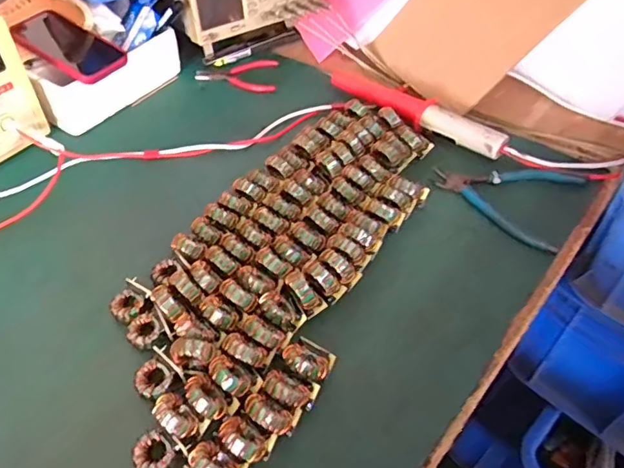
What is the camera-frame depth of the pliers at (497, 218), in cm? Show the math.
Edge pixels: (435, 169), (589, 181)
Real size parallel to the image plane ≈ 16.8 cm
Apparent size = √((589 - 435)² + (181 - 169)²) = 154 px
Focal length ≈ 500 px
Depth = focal length × real size / apparent size = 500 × 16.8 / 154 = 54.5 cm
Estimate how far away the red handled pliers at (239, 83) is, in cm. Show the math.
Edge pixels: (194, 77), (279, 62)
Real size parallel to the image plane ≈ 12.8 cm
Apparent size = √((279 - 194)² + (77 - 62)²) = 86 px
Depth = focal length × real size / apparent size = 500 × 12.8 / 86 = 74.4 cm
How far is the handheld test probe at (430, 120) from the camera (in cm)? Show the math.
Edge pixels: (330, 74), (503, 148)
Real size parallel to the image plane ≈ 24.2 cm
Apparent size = √((503 - 330)² + (148 - 74)²) = 188 px
Depth = focal length × real size / apparent size = 500 × 24.2 / 188 = 64.4 cm
